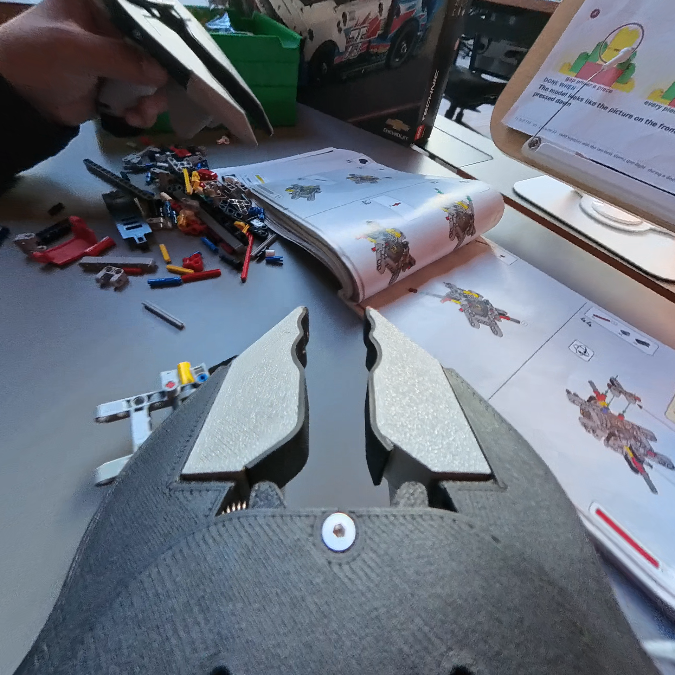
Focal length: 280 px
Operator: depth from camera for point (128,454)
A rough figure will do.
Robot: 16 cm
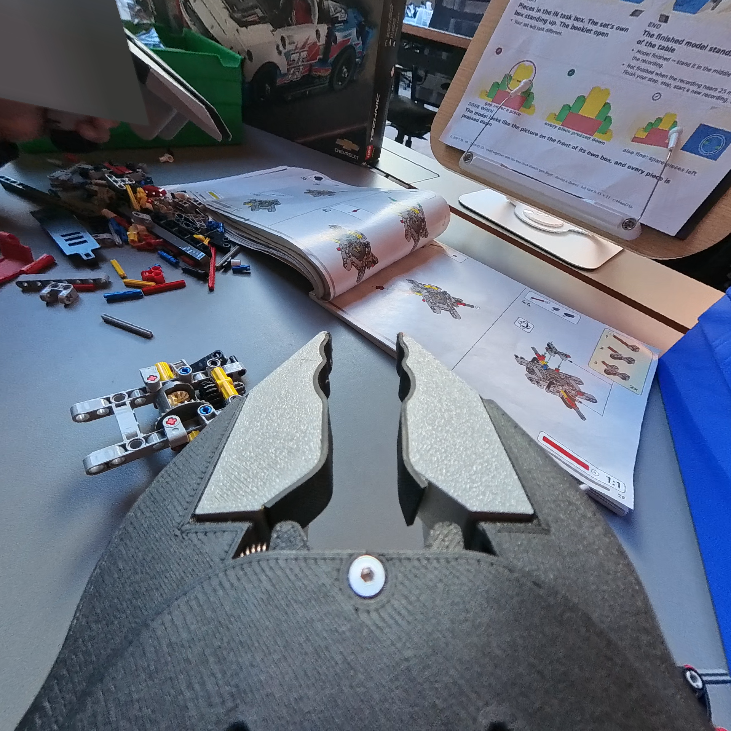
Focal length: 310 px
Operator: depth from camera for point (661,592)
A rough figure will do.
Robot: 16 cm
